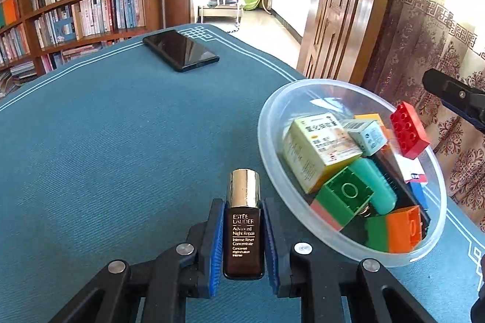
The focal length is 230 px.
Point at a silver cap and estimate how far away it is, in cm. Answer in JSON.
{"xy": [243, 185], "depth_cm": 11.2}
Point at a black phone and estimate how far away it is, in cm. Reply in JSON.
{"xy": [181, 52], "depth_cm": 34.3}
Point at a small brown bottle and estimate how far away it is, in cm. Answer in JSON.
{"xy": [243, 230], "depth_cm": 9.8}
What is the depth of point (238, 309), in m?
0.128
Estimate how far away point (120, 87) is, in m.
0.278
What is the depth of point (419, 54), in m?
0.444
